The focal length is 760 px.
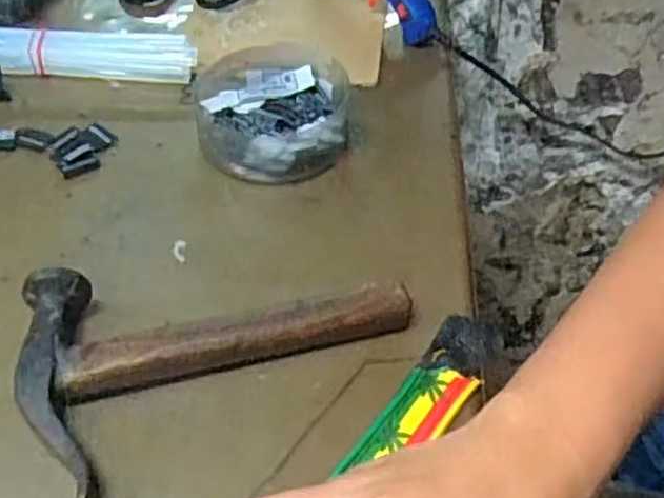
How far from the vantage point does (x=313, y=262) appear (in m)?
0.41

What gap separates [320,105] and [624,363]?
25.5cm

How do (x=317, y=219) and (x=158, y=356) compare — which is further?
(x=317, y=219)

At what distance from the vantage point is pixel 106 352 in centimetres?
34.8

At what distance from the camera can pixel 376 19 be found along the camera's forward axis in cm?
59.2

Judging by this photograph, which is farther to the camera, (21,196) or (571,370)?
(21,196)

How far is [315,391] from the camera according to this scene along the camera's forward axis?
1.177 ft

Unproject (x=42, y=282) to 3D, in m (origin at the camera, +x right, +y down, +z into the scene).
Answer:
(-0.141, 0.016, 0.364)

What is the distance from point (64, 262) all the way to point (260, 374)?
0.436 feet

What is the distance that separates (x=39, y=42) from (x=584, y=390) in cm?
44.2

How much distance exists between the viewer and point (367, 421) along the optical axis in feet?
1.14

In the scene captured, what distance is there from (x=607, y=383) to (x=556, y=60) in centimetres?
33.8

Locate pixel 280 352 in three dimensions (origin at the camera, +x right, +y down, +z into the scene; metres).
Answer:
(-0.025, 0.049, 0.368)

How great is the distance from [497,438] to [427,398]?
0.213 feet

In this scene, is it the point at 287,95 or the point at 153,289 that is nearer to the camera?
the point at 153,289

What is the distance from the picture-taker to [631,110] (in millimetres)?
605

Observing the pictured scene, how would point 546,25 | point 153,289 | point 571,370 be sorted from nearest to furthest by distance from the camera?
point 571,370 < point 153,289 < point 546,25

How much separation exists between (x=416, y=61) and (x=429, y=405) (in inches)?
11.88

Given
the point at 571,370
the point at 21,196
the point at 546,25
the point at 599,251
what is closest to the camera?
the point at 571,370

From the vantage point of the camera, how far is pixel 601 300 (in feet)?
1.09

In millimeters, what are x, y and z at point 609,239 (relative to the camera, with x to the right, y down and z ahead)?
(255, -10, 707)

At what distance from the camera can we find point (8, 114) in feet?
1.72

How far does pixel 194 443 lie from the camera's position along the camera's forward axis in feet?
1.11
